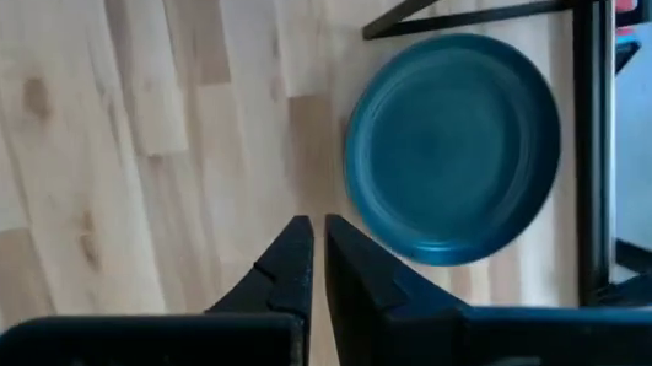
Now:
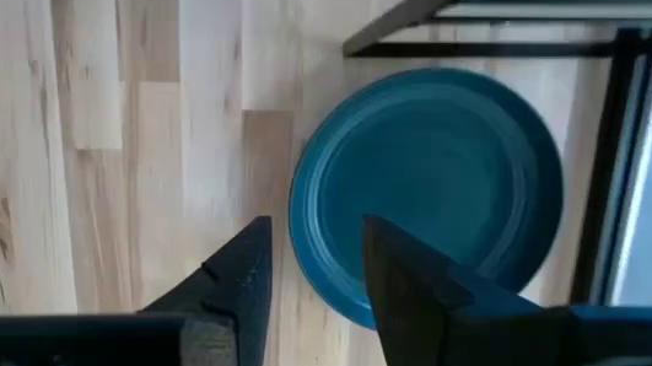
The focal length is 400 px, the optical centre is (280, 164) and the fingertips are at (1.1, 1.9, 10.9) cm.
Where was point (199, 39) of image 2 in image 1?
[243, 42]
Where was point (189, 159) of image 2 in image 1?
[248, 148]
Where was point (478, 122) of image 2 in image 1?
[483, 77]
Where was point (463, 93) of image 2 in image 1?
[468, 55]
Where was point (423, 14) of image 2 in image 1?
out of view
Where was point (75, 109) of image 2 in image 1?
[142, 121]
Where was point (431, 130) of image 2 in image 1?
[447, 90]
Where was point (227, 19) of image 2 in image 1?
[264, 21]
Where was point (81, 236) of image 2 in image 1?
[161, 236]
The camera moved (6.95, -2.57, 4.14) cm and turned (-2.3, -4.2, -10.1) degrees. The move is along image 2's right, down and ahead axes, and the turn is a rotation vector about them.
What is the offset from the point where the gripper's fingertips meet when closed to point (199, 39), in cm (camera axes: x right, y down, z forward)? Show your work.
Match in image 1: (243, 42)
Lens distortion: small
Without the rotation = (243, 42) rotated by (2.3, 4.2, 10.1) degrees = (296, 22)
Disparity in x = 296 - 199 = 97 px
Pixels from centre = 296 - 280 = 16 px
Depth = (focal length × move right - pixels from centre × move ahead) / disparity = (400 × 6.95 - 16 × 4.14) / 97 = (2780 - 66.24) / 97 = 2713.76 / 97 = 28.0 cm
Right of the camera = (x - centre x) × depth / focal length = (199 - 280) × 28.0 / 400 = -5.7 cm
Down from the camera = (y - centre y) × depth / focal length = (39 - 164) × 28.0 / 400 = -8.8 cm
From the fingertips = (right, down, depth) - fingertips = (-5.7, -8.8, 28.0) - (1.1, 1.9, 10.9) = (-6.8, -10.7, 17.1) cm
Between the fingers? no
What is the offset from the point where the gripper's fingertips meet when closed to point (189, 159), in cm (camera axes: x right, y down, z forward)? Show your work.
Match in image 1: (248, 148)
Lens distortion: small
Without the rotation = (248, 148) rotated by (2.3, 4.2, 10.1) degrees = (282, 129)
Disparity in x = 282 - 189 = 93 px
Pixels from centre = 282 - 280 = 2 px
Depth = (focal length × move right - pixels from centre × move ahead) / disparity = (400 × 6.95 - 2 × 4.14) / 93 = (2780 - 8.28) / 93 = 2771.72 / 93 = 29.8 cm
Right of the camera = (x - centre x) × depth / focal length = (189 - 280) × 29.8 / 400 = -6.8 cm
Down from the camera = (y - centre y) × depth / focal length = (159 - 164) × 29.8 / 400 = -0.4 cm
From the fingertips = (right, down, depth) - fingertips = (-6.8, -0.4, 29.8) - (1.1, 1.9, 10.9) = (-7.9, -2.3, 18.9) cm
Between the fingers? no
